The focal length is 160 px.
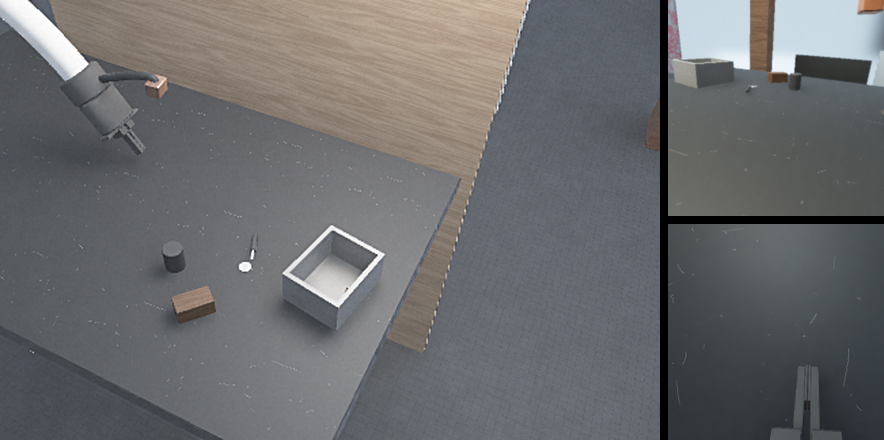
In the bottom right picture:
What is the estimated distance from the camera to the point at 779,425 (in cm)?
17.1

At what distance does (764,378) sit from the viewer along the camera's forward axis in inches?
6.56

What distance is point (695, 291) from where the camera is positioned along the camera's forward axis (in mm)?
164

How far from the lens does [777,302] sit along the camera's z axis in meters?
0.153

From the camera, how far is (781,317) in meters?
0.155
